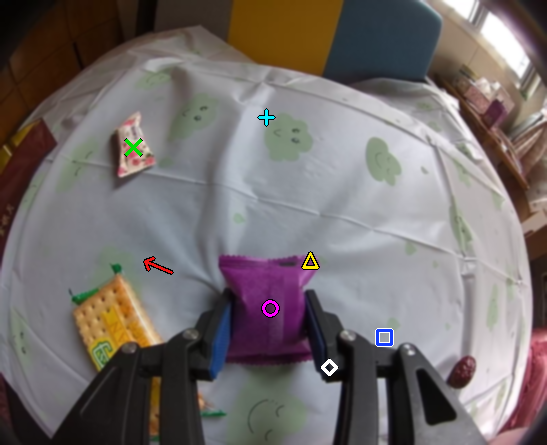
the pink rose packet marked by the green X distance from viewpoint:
13.6 cm
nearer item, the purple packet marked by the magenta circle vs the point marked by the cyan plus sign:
the purple packet marked by the magenta circle
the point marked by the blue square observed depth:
11.6 cm
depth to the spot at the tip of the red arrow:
11.7 cm
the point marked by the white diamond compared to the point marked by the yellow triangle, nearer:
the point marked by the white diamond
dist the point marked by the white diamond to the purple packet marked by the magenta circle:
4.1 cm
